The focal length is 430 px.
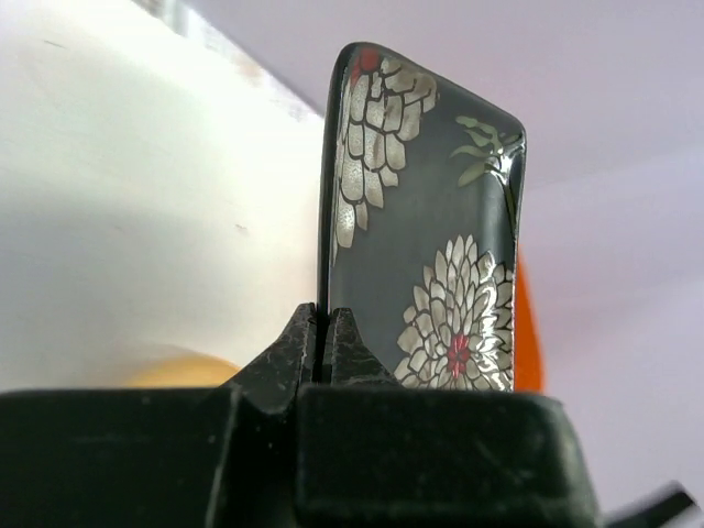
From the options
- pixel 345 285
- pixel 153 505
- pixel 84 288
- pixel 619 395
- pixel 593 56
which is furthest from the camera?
pixel 619 395

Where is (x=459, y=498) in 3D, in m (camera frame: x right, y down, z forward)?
(0.008, 0.016, 0.029)

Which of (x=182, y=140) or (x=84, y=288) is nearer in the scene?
(x=84, y=288)

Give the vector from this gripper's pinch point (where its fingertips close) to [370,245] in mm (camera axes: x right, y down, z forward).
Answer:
(15, -25, 14)

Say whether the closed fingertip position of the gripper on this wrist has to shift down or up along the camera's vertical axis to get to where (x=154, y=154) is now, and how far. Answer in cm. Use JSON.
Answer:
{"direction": "up", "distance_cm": 10.8}

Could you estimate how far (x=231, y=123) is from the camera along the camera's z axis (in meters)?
0.44

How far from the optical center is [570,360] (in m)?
0.82

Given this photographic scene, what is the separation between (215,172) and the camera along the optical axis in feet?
1.32

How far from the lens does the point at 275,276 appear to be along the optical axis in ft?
1.46

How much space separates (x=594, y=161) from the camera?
82.9cm

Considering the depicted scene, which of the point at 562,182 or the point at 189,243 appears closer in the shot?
the point at 189,243

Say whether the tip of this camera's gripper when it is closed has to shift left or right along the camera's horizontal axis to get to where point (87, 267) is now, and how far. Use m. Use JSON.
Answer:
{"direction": "left", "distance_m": 0.163}

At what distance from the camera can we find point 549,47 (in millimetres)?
531

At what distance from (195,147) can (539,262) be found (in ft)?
2.41

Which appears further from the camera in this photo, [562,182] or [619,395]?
[562,182]

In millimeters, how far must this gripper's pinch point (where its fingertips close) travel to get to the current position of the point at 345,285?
13

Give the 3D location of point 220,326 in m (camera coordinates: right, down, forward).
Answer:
(-0.106, 0.050, 0.370)

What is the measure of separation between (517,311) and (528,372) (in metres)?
0.12

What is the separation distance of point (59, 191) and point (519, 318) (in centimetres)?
72.5

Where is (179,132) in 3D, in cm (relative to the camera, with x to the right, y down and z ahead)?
(-14.3, -11.8, 37.5)

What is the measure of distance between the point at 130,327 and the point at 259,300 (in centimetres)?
13.6

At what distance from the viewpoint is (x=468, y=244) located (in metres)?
0.19

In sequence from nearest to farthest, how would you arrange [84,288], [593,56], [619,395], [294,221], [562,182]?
[84,288] → [294,221] → [593,56] → [619,395] → [562,182]

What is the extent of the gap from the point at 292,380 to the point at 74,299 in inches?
9.66

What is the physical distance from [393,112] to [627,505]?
887 millimetres

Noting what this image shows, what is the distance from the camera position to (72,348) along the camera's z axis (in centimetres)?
26.3

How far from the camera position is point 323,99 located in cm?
59.5
